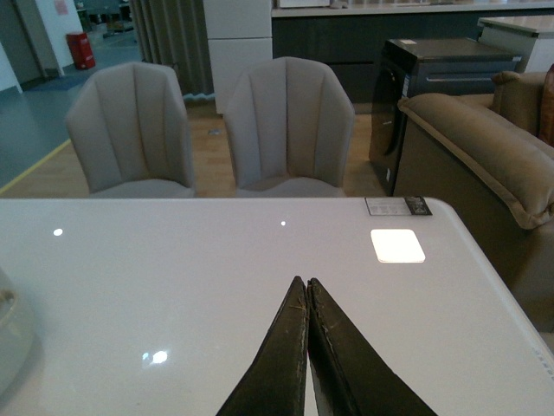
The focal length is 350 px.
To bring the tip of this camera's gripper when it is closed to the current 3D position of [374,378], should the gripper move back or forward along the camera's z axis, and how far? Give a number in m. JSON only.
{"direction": "back", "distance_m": 0.036}

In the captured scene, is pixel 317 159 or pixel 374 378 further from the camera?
pixel 317 159

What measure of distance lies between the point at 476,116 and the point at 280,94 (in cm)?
77.8

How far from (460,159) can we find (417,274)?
868mm

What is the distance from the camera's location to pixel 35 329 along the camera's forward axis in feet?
1.701

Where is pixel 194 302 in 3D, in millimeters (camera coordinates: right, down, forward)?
(-137, 150, 569)

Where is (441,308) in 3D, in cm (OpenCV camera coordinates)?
(26.5, 15.6, 55.4)

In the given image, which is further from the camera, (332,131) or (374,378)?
(332,131)

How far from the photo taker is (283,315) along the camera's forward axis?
0.081 metres

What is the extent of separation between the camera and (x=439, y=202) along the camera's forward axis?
2.706 ft

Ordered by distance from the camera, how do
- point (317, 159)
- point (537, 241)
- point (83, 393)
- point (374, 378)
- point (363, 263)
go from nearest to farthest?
point (374, 378) → point (83, 393) → point (363, 263) → point (537, 241) → point (317, 159)

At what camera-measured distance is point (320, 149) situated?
1307 millimetres

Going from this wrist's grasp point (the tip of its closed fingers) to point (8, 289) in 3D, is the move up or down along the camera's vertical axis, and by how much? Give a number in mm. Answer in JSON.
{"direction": "down", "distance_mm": 78}

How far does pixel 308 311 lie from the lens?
0.276 ft

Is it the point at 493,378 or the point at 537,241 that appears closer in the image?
the point at 493,378

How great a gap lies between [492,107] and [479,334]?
1.475 m

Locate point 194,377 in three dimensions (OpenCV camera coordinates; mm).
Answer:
(-110, 218, 452)

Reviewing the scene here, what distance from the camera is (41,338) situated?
0.505 m

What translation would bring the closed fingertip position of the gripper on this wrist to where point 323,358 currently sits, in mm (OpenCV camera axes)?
(3, 10, -23)

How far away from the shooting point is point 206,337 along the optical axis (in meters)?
0.508

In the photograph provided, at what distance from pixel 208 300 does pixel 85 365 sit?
19.2 cm

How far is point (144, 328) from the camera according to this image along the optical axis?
0.524 meters

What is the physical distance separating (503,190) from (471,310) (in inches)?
28.05

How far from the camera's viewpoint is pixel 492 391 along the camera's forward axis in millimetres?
437

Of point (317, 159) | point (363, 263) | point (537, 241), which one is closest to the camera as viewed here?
point (363, 263)

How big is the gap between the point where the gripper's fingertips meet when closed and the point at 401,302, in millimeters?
521

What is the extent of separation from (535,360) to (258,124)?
1.058 metres
